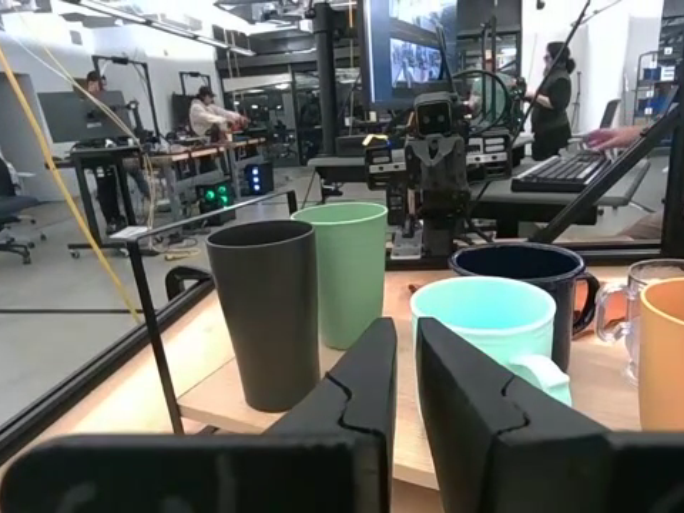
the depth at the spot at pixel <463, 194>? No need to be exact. 71 centimetres
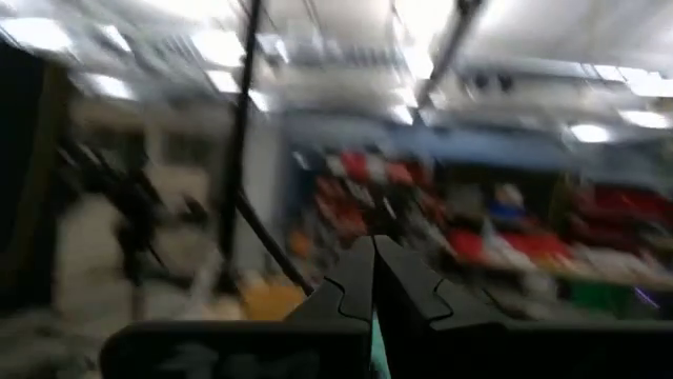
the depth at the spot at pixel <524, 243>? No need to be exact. 249 centimetres
